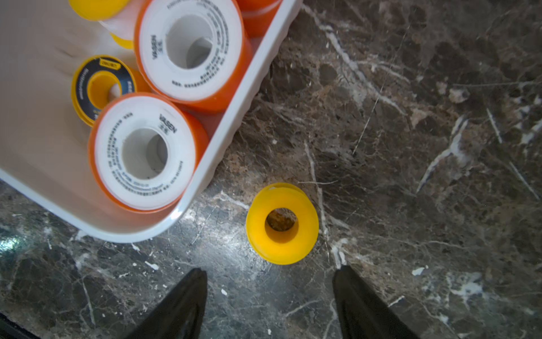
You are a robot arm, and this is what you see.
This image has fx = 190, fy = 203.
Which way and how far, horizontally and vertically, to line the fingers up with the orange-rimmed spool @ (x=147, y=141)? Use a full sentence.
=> Relative to where the gripper currently aims, the orange-rimmed spool @ (x=147, y=141) lies 8 centimeters left and 5 centimeters up.
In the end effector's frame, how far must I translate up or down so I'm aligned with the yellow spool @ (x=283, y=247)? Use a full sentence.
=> The up/down offset of the yellow spool @ (x=283, y=247) from the tool axis, in the tool frame, is 3 centimeters down.
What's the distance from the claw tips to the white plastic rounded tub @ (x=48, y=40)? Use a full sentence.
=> The white plastic rounded tub lies roughly 22 centimeters from the fingertips.
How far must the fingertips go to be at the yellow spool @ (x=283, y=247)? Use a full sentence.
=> The gap from the gripper tips to the yellow spool @ (x=283, y=247) is around 6 centimeters.
